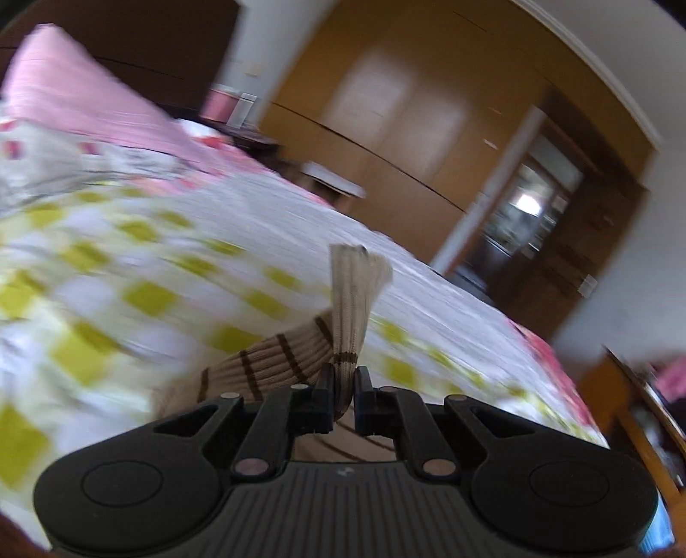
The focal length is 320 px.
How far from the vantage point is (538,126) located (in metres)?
2.190

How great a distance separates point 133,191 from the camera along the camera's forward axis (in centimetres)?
45.0

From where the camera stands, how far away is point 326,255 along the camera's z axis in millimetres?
719

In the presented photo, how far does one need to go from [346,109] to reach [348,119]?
0.259 feet

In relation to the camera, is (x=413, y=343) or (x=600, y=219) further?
(x=600, y=219)

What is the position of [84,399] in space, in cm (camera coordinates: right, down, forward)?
(-19.4, 7.6, 17.1)

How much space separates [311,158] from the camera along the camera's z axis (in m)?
2.067

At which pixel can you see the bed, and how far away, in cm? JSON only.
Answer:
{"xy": [129, 258], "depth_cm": 32.8}

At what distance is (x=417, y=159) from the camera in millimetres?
2019

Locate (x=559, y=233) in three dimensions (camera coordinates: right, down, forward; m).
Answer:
(2.133, -0.641, 2.611)

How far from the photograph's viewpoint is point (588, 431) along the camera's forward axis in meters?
0.733

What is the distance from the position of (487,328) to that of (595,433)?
22.04 inches

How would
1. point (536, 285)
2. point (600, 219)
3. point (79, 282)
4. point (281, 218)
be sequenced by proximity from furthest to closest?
point (536, 285)
point (600, 219)
point (281, 218)
point (79, 282)

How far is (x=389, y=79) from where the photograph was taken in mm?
1804

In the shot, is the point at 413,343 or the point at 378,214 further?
the point at 378,214

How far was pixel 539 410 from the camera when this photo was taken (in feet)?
1.968

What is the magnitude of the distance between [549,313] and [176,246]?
9.235 ft

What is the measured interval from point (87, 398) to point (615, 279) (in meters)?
2.881
